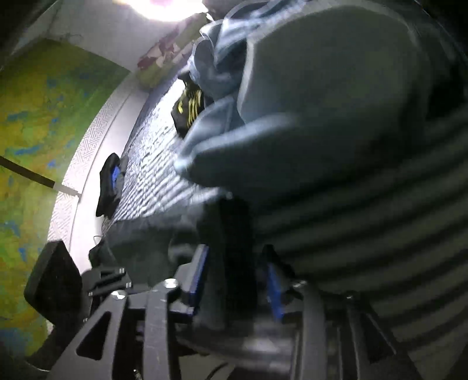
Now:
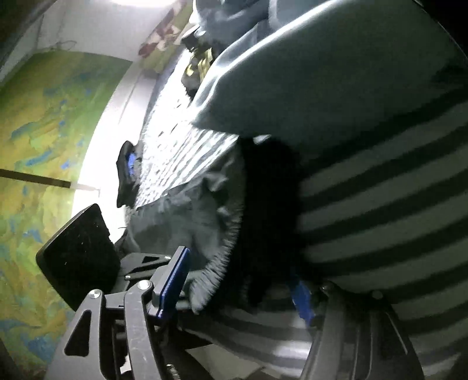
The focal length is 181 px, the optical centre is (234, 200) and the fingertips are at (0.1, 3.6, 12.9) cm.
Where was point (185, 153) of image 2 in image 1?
[166, 181]
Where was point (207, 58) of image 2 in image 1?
[196, 99]
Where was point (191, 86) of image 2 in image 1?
[179, 125]
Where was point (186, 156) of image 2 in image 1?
[167, 185]
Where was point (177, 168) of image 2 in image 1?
[158, 193]
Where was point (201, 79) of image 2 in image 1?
[188, 125]
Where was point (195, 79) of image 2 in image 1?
[184, 118]
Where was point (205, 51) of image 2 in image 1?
[196, 91]
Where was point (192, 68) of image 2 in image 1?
[183, 106]
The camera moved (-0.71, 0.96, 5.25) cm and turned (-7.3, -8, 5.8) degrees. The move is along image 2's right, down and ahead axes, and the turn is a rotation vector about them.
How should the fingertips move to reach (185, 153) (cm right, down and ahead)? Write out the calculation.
In image 1: (166, 181)
Lens distortion: too large to triangulate
Depth ≈ 27.4 cm
Right of the camera ≈ -7.9 cm
Down from the camera ≈ -7.5 cm
From the fingertips = (right, down, depth) - fingertips = (-7.9, -7.5, 27.4) - (0.1, 3.6, 12.9) = (-8.0, -11.1, 14.5) cm
If I closed now, would that point be between the fingertips? no
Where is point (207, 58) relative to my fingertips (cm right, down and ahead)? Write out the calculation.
In image 1: (196, 99)
Lens distortion: too large to triangulate
Depth ≈ 18.9 cm
Right of the camera ≈ -3.7 cm
Down from the camera ≈ -19.6 cm
From the fingertips = (right, down, depth) - fingertips = (-3.7, -19.6, 18.9) - (0.1, 3.6, 12.9) = (-3.8, -23.2, 6.0) cm
If I closed now, would that point be between the fingertips? no
